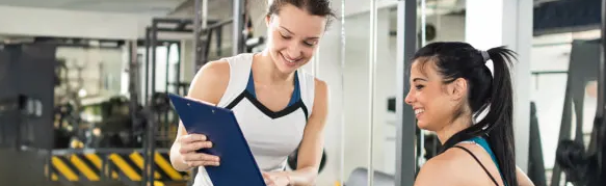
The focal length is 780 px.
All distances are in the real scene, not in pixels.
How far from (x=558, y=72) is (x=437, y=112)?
321 centimetres

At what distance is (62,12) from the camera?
1037 centimetres

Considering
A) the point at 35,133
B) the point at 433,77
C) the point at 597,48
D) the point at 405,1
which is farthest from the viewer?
the point at 35,133

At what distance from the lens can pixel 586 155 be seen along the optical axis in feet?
14.7

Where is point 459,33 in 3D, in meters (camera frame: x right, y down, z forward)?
(1.06, -0.40, 5.20)

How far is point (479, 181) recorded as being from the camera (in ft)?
4.99

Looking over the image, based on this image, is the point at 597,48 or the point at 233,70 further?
the point at 597,48

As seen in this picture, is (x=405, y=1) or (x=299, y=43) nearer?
(x=299, y=43)

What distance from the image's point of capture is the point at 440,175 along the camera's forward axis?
1516 mm

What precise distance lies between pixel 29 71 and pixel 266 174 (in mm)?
8907

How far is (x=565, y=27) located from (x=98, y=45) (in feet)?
25.0

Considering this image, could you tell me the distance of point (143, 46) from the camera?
1081 centimetres

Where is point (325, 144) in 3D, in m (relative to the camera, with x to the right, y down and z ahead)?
(0.20, 0.44, 6.65)

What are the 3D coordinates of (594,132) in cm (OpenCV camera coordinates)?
(166, 23, 438)

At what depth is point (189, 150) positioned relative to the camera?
1831mm

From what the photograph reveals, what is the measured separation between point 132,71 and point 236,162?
368 inches

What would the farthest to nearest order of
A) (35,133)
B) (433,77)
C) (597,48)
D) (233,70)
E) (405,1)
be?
(35,133)
(597,48)
(405,1)
(233,70)
(433,77)

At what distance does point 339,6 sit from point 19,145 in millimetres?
6314

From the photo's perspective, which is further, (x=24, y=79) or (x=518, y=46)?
(x=24, y=79)

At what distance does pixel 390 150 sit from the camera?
6667 millimetres

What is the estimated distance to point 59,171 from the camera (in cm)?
1014

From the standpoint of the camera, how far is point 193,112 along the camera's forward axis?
1.75 m

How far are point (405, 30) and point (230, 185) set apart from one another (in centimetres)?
166
